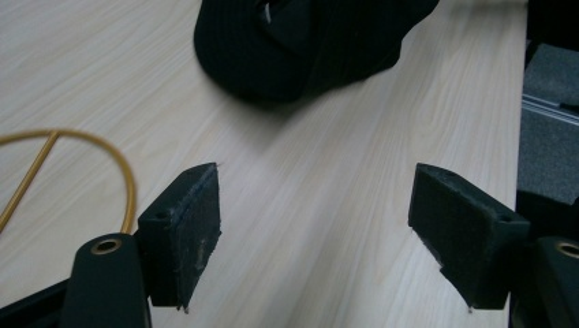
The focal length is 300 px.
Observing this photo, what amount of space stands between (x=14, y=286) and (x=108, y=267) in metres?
0.17

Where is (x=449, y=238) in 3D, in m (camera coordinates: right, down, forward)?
(0.044, 0.020, 0.081)

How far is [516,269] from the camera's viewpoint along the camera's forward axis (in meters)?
0.07

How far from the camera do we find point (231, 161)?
216mm

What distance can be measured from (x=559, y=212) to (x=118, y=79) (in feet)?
1.43

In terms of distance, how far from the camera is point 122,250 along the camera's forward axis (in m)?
0.06

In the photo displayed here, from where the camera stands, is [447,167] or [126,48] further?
[126,48]

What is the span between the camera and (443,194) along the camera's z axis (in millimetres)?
84

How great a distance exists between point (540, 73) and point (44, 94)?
6.022 feet

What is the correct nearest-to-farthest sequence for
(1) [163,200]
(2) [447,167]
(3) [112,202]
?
(1) [163,200] < (3) [112,202] < (2) [447,167]

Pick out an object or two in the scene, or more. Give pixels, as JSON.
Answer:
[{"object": "cap", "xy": [307, 41]}, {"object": "wire", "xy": [83, 137]}]

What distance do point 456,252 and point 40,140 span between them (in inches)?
10.92

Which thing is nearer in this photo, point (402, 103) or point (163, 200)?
point (163, 200)

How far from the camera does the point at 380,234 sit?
0.618ft

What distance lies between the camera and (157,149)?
0.22 metres

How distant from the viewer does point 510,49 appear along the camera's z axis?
1.001ft

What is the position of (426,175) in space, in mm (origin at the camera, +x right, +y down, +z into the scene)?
(42, 3, 91)

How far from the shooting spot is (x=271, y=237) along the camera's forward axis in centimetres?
18.6
